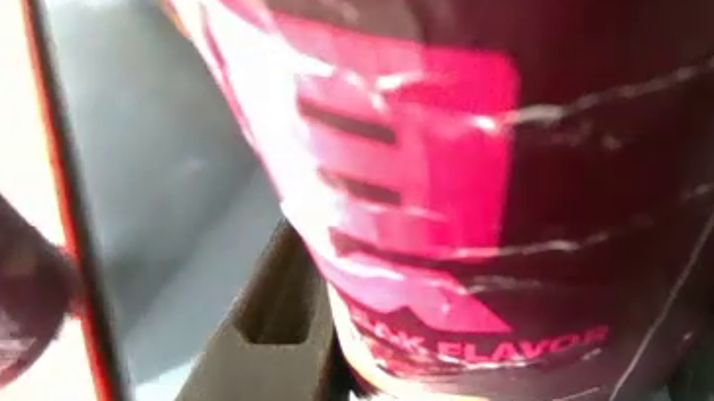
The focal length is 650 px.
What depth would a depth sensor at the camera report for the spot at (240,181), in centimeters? 26.8
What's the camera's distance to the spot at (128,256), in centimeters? 26.2
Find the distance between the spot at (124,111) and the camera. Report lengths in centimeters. 29.5
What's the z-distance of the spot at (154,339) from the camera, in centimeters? 24.3
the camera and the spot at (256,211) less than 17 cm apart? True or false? false
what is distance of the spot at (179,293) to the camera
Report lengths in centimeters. 25.0
